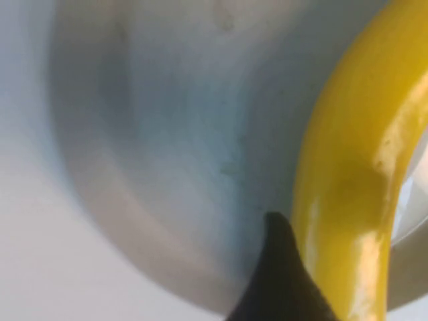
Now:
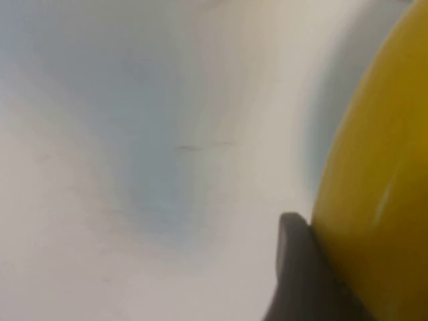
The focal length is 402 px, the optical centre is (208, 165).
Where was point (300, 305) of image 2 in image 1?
on the gripper
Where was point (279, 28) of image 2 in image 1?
out of view
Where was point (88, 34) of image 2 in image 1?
out of view
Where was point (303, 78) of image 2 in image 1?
[25, 60]
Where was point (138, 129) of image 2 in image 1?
out of view
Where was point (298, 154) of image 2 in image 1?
[43, 145]
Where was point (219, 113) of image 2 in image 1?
out of view
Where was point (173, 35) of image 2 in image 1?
out of view
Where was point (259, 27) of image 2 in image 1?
out of view
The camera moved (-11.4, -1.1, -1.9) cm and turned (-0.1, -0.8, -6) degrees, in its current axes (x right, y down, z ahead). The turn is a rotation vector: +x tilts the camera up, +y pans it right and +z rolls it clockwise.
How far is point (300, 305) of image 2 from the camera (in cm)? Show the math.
Match in image 1: it moves with the camera, so can't triangulate
Depth ~ 6.4 cm
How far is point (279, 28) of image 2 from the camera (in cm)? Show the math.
Match in image 1: out of view, so can't triangulate
Depth ~ 18.4 cm
